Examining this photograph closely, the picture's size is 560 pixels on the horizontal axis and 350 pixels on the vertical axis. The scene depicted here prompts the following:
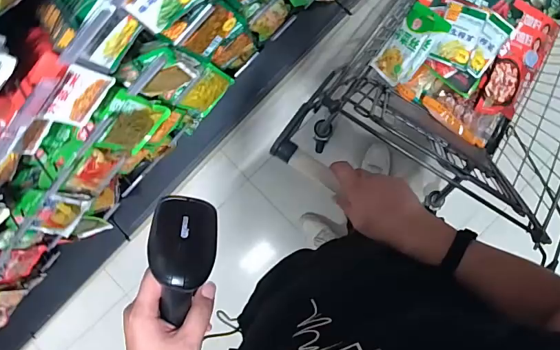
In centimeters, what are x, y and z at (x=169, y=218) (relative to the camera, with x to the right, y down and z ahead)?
(-10.6, 4.4, 40.1)

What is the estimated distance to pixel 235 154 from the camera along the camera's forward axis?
1.62 metres

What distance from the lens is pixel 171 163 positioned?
5.080 feet

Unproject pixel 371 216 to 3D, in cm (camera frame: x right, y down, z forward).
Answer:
(12.5, 5.8, 57.1)

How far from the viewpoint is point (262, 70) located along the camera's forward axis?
4.853 ft

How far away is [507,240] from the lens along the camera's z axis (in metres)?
1.47

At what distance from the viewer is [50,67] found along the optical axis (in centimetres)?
56.2

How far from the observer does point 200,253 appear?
38.7cm

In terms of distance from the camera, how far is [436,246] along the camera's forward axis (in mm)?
520

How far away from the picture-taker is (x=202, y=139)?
4.973ft

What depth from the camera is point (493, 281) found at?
1.530ft

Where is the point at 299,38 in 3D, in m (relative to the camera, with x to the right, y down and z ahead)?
(0.067, -0.475, 1.425)
